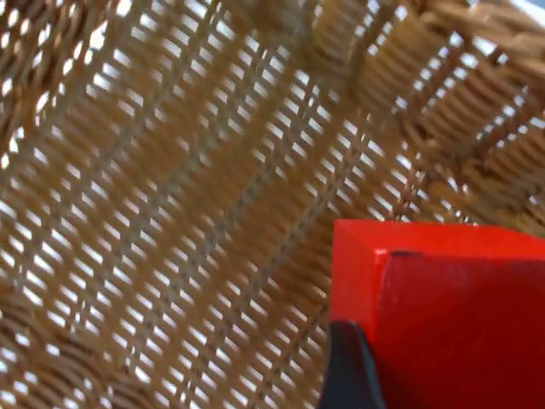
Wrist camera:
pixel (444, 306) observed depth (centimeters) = 11
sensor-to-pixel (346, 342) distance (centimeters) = 10
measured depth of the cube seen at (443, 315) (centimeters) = 11
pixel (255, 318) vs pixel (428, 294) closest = pixel (428, 294)
